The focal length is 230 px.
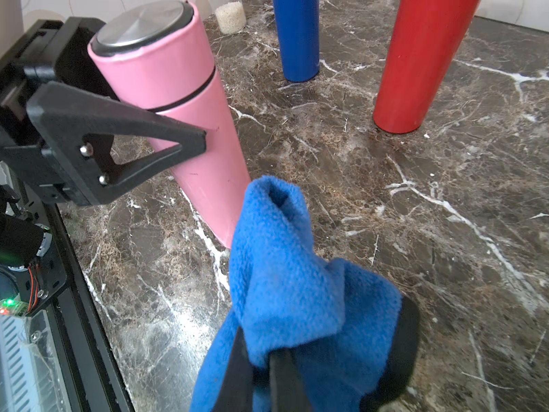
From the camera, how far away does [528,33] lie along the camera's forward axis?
363 millimetres

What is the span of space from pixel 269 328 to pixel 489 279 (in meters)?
0.274

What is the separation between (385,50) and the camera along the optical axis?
0.400 metres

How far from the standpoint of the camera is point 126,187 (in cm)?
14.2

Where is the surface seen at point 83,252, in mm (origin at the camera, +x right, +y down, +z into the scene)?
(-295, 66, 337)

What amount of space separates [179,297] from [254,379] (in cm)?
24.9

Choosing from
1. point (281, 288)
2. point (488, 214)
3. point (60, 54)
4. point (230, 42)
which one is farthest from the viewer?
point (230, 42)

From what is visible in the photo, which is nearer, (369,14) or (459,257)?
(459,257)

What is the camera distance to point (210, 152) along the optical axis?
0.160 m

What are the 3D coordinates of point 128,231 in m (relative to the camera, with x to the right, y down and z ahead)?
(-0.224, 0.036, 0.338)

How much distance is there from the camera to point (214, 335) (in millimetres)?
259

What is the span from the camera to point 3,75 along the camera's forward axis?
0.105m

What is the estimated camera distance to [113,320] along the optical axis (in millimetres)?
285

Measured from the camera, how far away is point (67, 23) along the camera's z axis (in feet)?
0.450

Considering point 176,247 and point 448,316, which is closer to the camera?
point 448,316

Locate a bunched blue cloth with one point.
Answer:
(285, 272)

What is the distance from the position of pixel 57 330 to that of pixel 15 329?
0.070m

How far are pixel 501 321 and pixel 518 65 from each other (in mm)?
333
